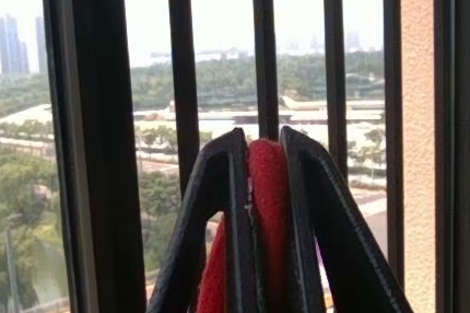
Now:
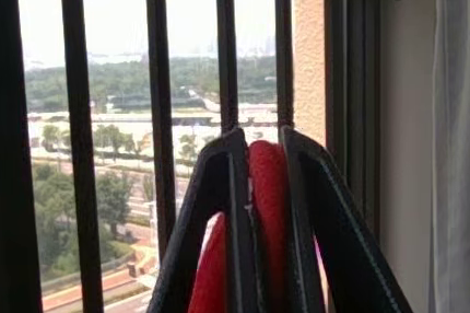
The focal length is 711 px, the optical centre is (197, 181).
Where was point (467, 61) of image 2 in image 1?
out of view
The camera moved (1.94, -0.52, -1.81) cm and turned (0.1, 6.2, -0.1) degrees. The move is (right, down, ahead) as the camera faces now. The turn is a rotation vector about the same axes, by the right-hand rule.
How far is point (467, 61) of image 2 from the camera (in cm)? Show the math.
In image 1: out of view, so can't triangulate
Depth by eye ≈ 42.1 cm
